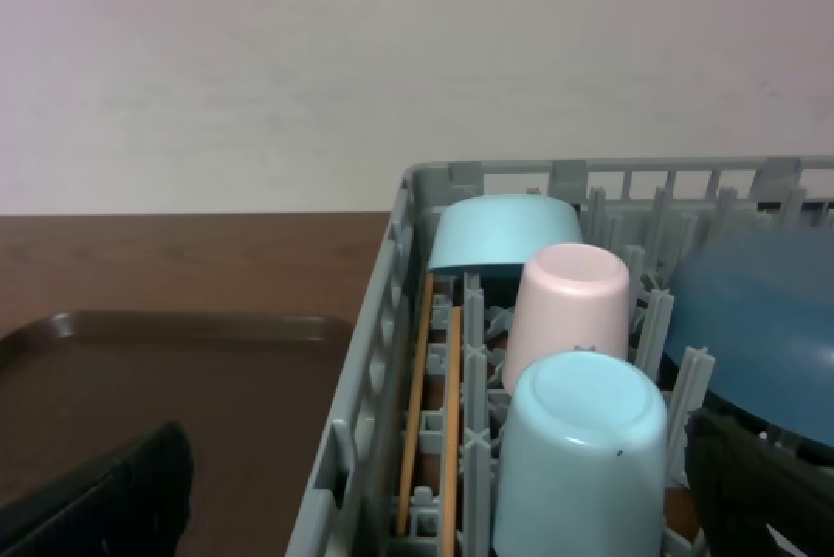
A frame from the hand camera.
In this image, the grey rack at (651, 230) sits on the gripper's right.
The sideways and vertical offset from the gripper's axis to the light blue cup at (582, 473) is 5.4 centimeters to the right and 6.4 centimeters down.
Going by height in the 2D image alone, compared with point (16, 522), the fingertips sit higher.
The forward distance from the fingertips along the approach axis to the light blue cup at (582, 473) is 5.9 centimeters.
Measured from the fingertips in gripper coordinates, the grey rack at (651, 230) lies 19.5 centimeters to the right, 7.5 centimeters down and 34.9 centimeters forward.
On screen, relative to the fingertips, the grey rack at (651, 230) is higher.
